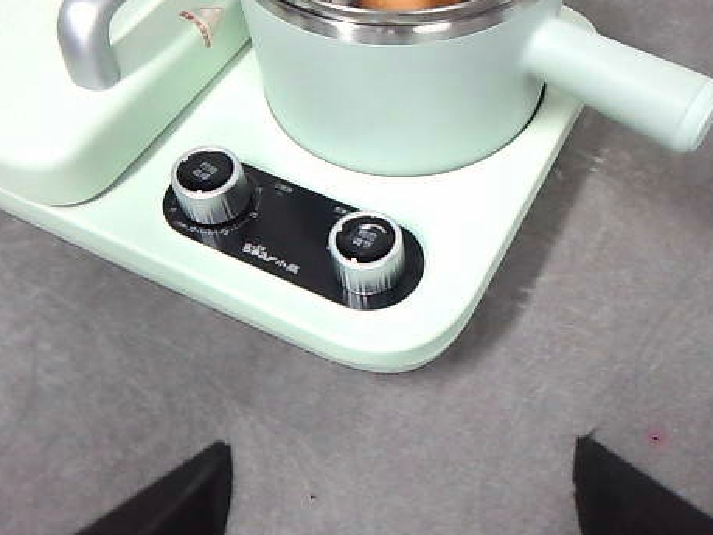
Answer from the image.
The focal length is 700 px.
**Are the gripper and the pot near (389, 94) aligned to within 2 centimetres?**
No

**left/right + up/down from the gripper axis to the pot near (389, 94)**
Left 5 millimetres, up 43 millimetres.

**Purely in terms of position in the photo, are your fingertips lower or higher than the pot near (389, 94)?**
Lower.

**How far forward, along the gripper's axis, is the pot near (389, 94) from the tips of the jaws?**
Approx. 210 millimetres.

